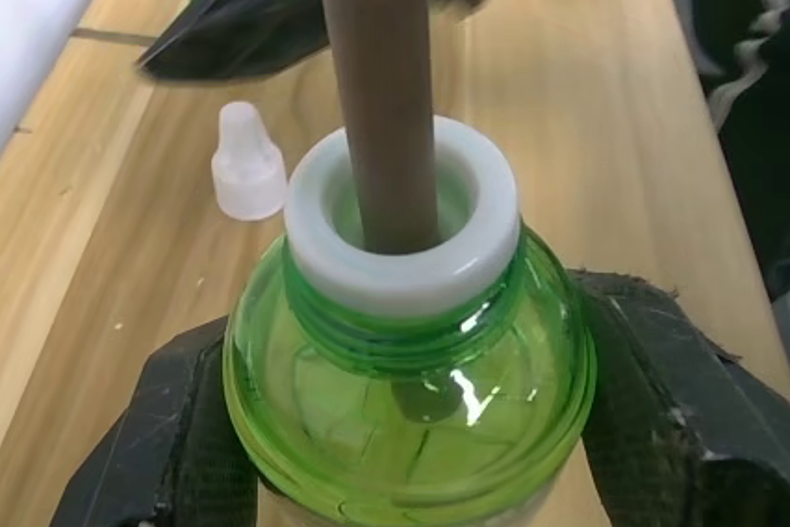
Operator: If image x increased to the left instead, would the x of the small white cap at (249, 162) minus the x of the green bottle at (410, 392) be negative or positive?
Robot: positive
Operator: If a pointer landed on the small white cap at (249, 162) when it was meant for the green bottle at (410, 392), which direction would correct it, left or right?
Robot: right
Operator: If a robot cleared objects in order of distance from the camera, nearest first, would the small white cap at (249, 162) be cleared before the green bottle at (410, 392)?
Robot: no
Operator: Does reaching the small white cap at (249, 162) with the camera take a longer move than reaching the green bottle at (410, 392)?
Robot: yes
